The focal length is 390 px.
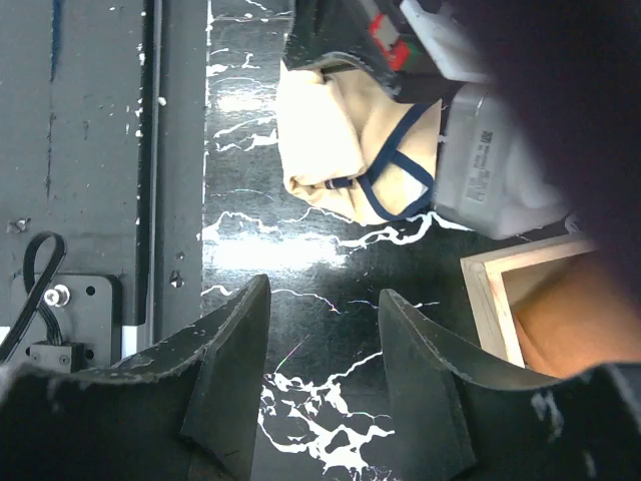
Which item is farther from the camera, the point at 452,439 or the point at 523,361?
the point at 523,361

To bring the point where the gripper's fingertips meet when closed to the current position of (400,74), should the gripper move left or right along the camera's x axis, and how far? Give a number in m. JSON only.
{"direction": "right", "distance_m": 0.026}

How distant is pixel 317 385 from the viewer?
0.801 feet

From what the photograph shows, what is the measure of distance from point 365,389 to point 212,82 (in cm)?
21.7

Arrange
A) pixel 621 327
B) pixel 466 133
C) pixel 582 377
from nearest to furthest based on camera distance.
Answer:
pixel 582 377 < pixel 466 133 < pixel 621 327

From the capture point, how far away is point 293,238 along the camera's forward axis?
0.246 meters

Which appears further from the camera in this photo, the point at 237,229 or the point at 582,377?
the point at 237,229

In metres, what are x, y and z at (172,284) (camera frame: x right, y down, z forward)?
(-0.105, 0.027, 0.270)

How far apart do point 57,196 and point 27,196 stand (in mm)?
20

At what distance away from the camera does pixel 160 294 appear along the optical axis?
0.888 feet

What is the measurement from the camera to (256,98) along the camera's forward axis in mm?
249

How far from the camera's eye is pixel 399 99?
0.139 m

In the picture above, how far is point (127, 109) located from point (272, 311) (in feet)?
0.530

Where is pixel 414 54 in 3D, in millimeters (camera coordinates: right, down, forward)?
(27, -57, 118)

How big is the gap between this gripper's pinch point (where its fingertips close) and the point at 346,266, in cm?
9.6

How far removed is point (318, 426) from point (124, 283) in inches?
6.08

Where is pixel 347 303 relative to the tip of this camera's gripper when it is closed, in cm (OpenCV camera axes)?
(1.6, 1.7, 9.4)

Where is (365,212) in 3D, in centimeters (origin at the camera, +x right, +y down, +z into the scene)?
(2.5, -2.0, 24.2)

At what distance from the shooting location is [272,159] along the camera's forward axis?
9.76 inches

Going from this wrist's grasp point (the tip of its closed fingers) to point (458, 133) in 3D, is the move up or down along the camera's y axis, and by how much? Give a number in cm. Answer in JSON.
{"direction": "up", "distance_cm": 5.2}

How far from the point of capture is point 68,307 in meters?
0.247

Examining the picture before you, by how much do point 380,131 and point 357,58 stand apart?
0.084 meters

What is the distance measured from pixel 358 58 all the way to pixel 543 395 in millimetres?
142

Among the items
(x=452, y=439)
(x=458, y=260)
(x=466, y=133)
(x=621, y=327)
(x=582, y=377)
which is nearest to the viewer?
(x=582, y=377)

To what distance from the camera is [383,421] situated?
0.241 m

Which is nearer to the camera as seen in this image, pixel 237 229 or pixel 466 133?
pixel 466 133

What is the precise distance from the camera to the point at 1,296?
0.824 ft
